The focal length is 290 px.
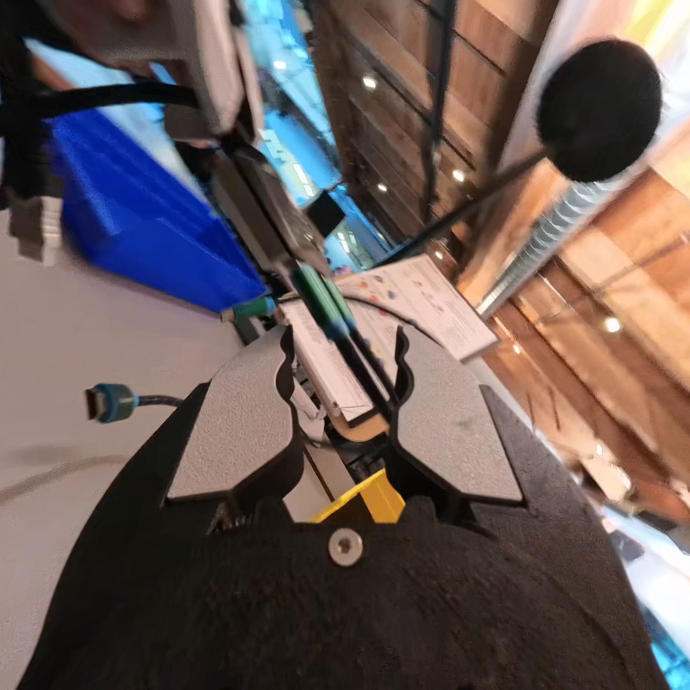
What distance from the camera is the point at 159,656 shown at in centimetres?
3.9

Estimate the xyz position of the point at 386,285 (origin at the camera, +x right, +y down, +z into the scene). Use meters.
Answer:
(0.098, -0.140, 0.680)

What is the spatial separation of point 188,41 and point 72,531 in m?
0.26

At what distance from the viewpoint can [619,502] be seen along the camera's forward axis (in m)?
4.71

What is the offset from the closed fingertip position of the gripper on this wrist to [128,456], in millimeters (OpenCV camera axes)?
(-176, 98, 90)

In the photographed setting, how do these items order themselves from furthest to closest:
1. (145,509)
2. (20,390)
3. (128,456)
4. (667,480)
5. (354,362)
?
(667,480) → (128,456) → (20,390) → (354,362) → (145,509)

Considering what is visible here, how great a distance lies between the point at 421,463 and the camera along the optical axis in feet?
0.22

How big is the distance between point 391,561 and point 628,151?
1327mm

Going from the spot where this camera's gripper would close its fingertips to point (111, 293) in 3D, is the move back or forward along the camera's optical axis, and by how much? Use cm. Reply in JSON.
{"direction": "forward", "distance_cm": 19.2}

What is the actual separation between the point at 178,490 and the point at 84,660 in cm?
2.6

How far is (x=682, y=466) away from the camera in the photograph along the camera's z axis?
341.5 centimetres

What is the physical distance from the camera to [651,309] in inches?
108.06

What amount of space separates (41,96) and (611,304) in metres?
3.95

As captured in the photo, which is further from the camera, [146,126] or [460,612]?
[146,126]

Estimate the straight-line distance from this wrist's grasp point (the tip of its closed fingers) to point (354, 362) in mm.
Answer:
28

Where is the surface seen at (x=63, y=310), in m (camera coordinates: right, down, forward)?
(-0.258, -0.031, 0.265)

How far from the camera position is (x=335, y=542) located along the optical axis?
0.05 m

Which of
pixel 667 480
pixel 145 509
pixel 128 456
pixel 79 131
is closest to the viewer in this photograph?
pixel 145 509

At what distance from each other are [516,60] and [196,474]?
4012 mm

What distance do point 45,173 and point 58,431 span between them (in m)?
0.17

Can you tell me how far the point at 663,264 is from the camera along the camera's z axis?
2590mm

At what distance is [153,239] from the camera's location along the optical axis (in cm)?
34.4

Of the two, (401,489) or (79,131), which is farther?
(79,131)

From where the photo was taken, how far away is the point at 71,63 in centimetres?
57.7

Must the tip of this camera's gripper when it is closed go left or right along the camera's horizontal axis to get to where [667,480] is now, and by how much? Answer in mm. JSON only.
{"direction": "right", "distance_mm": 4644}

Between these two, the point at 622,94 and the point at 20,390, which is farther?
the point at 622,94

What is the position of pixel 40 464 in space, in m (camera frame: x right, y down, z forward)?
(-0.191, 0.075, 0.182)
